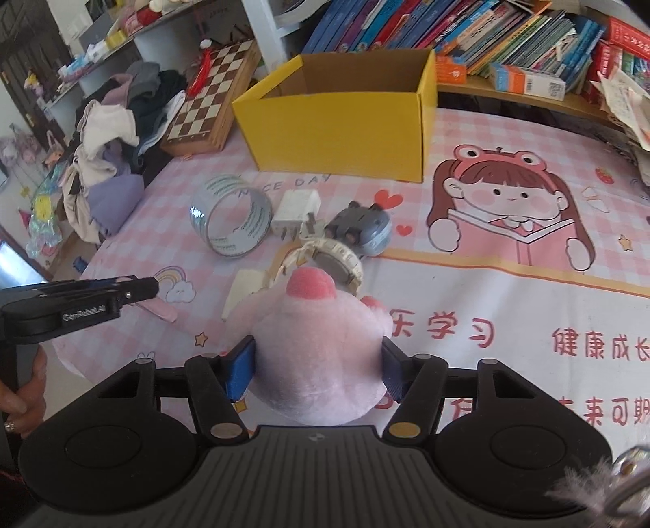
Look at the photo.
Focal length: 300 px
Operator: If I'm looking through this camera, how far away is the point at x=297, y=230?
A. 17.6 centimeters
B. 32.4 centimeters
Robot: B
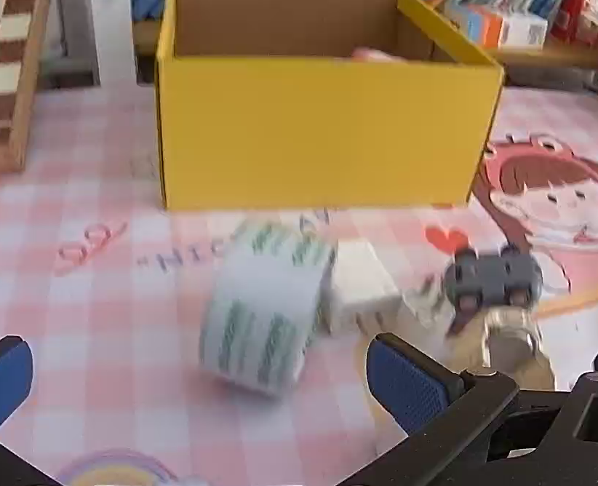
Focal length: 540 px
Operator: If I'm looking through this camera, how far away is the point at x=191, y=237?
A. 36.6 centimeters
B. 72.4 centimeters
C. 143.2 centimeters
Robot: A
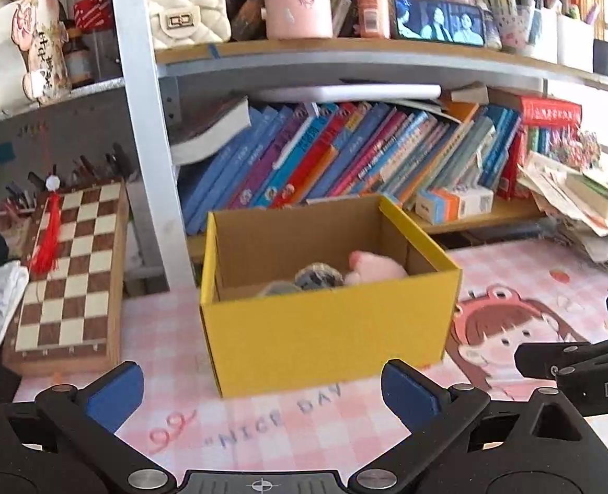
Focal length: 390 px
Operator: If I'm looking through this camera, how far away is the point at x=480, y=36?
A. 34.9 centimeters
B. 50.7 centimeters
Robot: B
